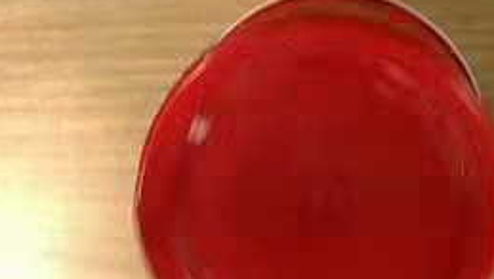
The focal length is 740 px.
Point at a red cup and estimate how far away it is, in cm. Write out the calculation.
Pixel: (325, 197)
Edges: (155, 275), (487, 109)
Size in the image = sqrt((487 - 155)**2 + (275 - 109)**2) = 371 px
True size ~ 6.2 cm
Distance = focal length * true size / size in the image = 740 * 6.2 / 371 = 12.4 cm
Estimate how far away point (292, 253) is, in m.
0.124
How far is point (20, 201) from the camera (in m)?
0.245
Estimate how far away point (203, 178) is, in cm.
12.4
